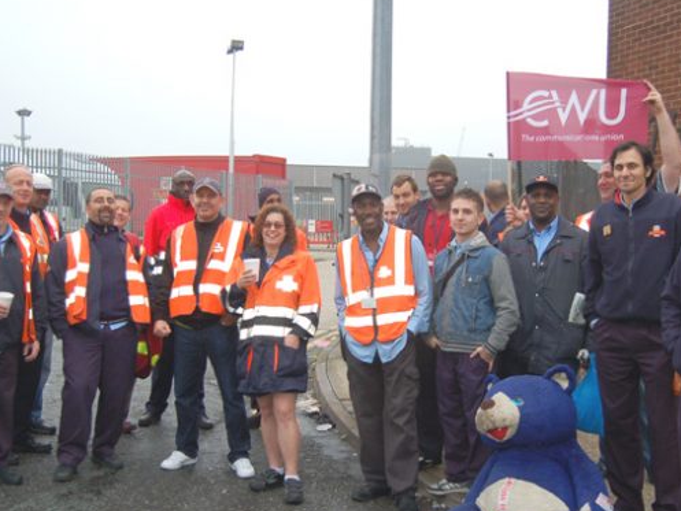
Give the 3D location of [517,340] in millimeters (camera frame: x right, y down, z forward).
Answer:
(1116, 537, 4834)

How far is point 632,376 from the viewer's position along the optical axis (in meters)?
4.12

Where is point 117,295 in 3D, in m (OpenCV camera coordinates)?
(-1.57, 0.28, 5.48)

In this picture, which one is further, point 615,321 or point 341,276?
point 341,276

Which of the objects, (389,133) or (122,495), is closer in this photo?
(122,495)

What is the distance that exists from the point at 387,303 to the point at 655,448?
1745 millimetres

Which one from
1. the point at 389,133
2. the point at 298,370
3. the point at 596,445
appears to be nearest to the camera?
the point at 298,370

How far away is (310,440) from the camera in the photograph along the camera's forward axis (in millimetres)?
6404

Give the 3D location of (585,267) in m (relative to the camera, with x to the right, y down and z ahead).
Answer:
(1.41, 0.07, 4.40)

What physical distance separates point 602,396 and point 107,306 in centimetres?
333

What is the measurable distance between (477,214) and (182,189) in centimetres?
291

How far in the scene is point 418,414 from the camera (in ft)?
17.9

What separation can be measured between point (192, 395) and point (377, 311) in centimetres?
158

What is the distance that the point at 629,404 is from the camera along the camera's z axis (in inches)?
163

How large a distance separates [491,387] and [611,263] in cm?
96

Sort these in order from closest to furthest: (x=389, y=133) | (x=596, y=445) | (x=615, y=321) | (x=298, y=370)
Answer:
(x=615, y=321)
(x=298, y=370)
(x=596, y=445)
(x=389, y=133)

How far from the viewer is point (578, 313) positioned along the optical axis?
4547mm

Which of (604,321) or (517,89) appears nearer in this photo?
(604,321)

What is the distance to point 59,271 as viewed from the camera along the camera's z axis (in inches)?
215

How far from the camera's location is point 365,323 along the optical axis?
4.81 m

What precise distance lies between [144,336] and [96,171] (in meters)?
13.9

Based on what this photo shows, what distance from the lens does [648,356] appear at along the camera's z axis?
4000 millimetres

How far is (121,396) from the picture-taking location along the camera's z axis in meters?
5.55
